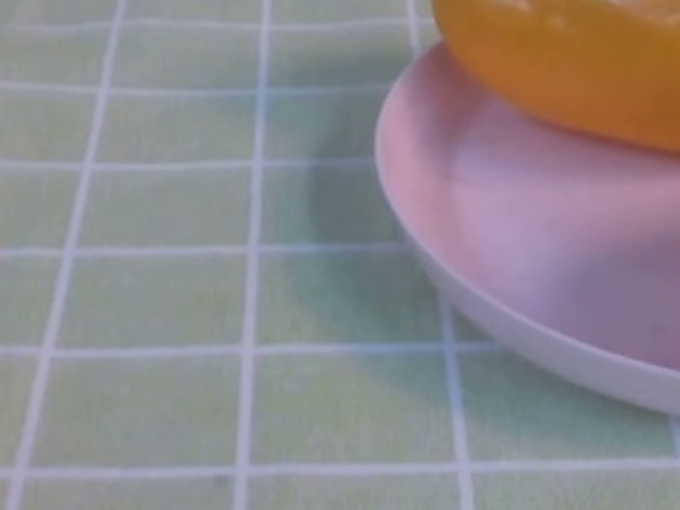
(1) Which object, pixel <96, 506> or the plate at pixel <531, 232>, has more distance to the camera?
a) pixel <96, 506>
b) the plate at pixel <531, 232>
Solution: b)
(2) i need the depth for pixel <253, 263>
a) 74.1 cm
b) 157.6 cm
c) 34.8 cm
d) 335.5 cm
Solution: c)
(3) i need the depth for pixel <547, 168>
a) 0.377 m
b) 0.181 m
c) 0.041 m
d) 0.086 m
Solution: a)
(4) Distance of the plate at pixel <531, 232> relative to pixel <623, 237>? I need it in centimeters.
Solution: 2.3 cm
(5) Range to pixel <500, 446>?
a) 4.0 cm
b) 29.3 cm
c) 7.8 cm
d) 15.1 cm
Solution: b)
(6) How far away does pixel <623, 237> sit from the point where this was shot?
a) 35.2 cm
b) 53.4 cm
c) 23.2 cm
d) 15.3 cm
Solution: a)
